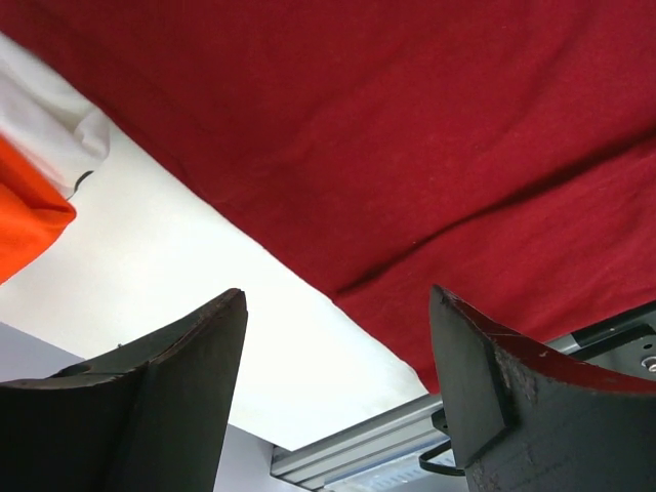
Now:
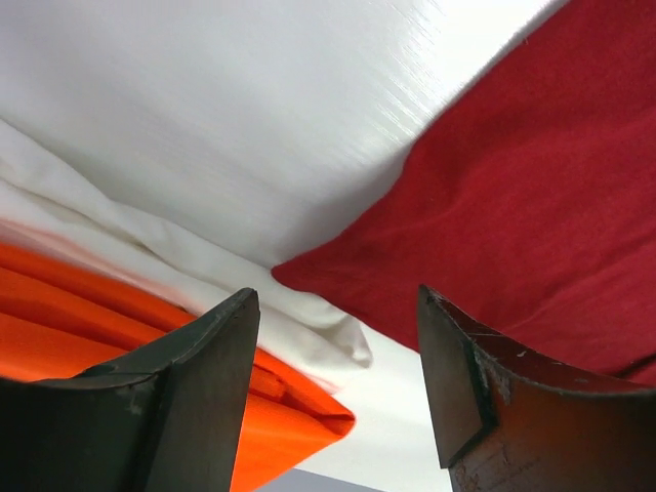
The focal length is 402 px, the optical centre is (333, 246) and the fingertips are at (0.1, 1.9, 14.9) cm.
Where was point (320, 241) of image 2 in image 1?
out of view
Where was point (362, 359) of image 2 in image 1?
[91, 147]
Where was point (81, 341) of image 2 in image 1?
out of view
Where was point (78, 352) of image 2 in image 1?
out of view
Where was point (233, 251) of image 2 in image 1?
out of view
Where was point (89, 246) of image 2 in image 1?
out of view
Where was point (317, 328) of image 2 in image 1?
[48, 107]
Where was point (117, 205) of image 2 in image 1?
out of view
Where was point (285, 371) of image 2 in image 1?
out of view
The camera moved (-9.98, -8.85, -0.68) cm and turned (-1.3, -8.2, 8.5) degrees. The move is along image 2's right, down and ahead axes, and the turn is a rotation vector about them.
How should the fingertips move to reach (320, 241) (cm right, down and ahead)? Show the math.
Match in image 1: out of view, so can't triangulate
Estimated depth ≈ 17.7 cm
Right of the camera = (x − centre x) × depth ÷ focal length = (320 − 333) × 17.7 ÷ 402 = -0.6 cm
Down from the camera = (y − centre y) × depth ÷ focal length = (241 − 246) × 17.7 ÷ 402 = -0.2 cm
Offset = (right, down, depth) − fingertips = (-0.6, -0.2, 17.7) − (0.1, 1.9, 14.9) = (-0.7, -2.1, 2.8) cm
Between the fingers? no
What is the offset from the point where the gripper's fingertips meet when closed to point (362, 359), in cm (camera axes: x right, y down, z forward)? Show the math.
Match in image 1: (91, 147)
Lens distortion: small
With the camera's turn undone = (91, 147) rotated by (1.3, 8.2, -8.5) degrees = (151, 175)
Parallax in x = 151 − 362 = -211 px
Pixels from centre = 151 − 333 = -182 px
Depth = (focal length × move right − pixels from centre × move ahead) ÷ parallax = (402 × (-9.98) − (-182) × (-0.68)) ÷ (-211) = (-4011.96 − 123.76) ÷ (-211) = -4135.72 ÷ (-211) = 19.6 cm
Right of the camera = (x − centre x) × depth ÷ focal length = (362 − 333) × 19.6 ÷ 402 = 1.4 cm
Down from the camera = (y − centre y) × depth ÷ focal length = (359 − 246) × 19.6 ÷ 402 = 5.5 cm
Offset = (right, down, depth) − fingertips = (1.4, 5.5, 19.6) − (0.1, 1.9, 14.9) = (1.3, 3.6, 4.7) cm
Between the fingers? no
